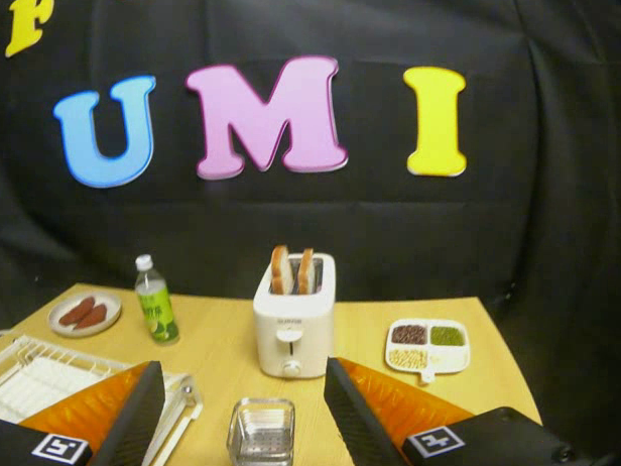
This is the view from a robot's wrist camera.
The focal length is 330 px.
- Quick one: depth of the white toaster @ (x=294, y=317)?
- 443 mm
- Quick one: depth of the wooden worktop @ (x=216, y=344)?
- 597 mm
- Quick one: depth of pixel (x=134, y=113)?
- 662 mm
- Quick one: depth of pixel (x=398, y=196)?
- 750 mm
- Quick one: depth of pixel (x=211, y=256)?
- 783 mm
